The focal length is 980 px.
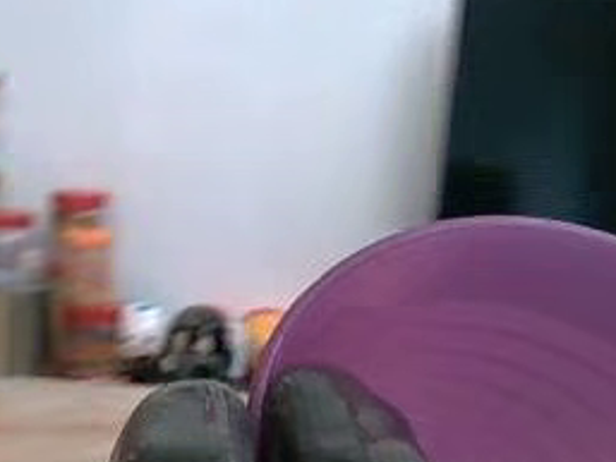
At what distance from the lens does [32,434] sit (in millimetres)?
807

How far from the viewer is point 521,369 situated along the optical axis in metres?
0.132

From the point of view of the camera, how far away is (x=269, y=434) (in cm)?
8.8

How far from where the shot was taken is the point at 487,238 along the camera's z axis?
0.120m

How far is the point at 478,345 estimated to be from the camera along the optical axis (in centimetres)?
13.1

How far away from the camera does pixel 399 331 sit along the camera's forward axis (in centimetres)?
12.5

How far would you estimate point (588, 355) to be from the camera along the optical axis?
0.427 feet
